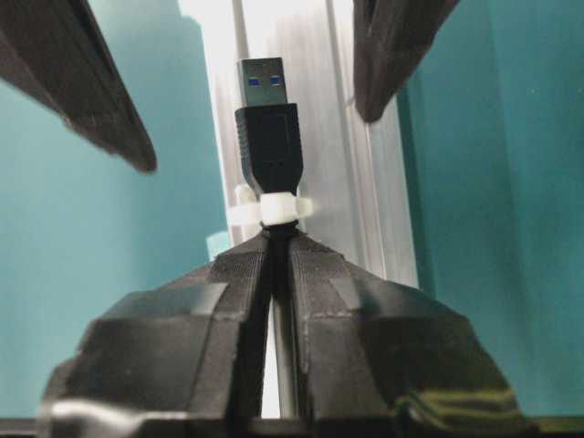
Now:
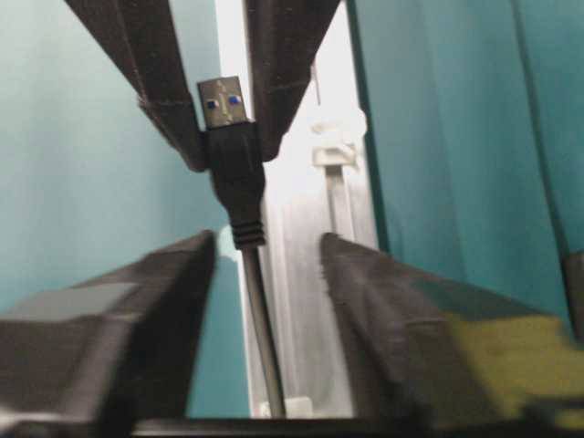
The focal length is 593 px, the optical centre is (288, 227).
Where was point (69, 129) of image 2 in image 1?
out of view
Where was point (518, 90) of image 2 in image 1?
out of view
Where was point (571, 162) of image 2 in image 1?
out of view
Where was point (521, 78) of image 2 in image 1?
out of view
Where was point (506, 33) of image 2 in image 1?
out of view
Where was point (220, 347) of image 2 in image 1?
[189, 138]
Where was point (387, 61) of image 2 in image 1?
out of view
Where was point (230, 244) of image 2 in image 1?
[194, 8]
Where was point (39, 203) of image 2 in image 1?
out of view
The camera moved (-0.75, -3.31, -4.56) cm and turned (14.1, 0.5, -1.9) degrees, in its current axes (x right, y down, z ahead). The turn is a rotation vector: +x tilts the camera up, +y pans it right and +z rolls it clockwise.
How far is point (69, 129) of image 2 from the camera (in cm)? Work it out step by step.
Match in image 1: out of view, so can't triangulate
Depth by eye ≈ 28.4 cm
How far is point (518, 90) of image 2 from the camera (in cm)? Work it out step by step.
Match in image 1: out of view, so can't triangulate
Depth by eye ≈ 28.8 cm
